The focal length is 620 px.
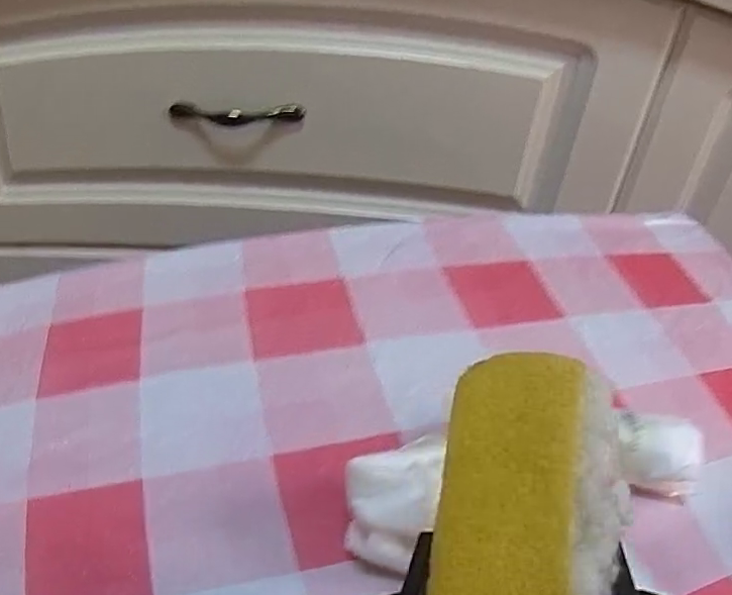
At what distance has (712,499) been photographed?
24.2 cm

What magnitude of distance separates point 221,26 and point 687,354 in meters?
0.45

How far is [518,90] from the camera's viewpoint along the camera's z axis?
51.1cm

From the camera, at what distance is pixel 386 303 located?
33.7cm

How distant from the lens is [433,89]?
1.713ft

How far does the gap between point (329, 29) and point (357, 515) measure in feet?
1.40

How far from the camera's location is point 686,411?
11.23 inches

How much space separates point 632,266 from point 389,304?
170mm

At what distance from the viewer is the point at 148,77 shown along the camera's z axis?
535 millimetres

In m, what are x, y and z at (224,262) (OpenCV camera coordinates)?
(-0.084, -0.022, 0.362)

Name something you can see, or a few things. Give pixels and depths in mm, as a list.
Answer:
- red-and-white checked table (18,463): 248 mm
- yellow sponge (518,533): 92 mm

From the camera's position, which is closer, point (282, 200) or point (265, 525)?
point (265, 525)

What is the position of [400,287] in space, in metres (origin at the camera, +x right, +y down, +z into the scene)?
(0.019, -0.006, 0.350)

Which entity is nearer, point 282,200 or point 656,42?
point 656,42

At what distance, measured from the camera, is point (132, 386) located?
285 millimetres

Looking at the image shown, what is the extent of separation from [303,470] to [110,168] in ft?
1.55

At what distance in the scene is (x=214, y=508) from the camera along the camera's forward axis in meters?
0.24

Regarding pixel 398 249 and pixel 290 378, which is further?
pixel 398 249
